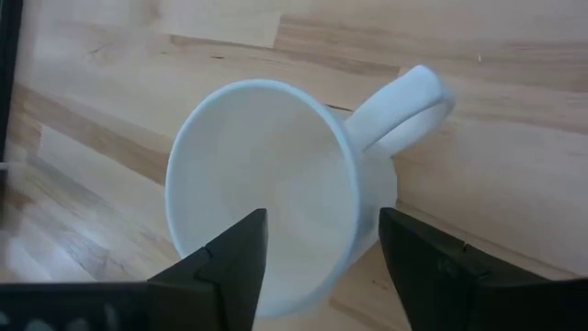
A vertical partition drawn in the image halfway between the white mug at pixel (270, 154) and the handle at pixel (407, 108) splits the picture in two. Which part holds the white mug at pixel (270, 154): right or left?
left
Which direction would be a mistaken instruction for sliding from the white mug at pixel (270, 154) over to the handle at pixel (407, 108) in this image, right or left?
left
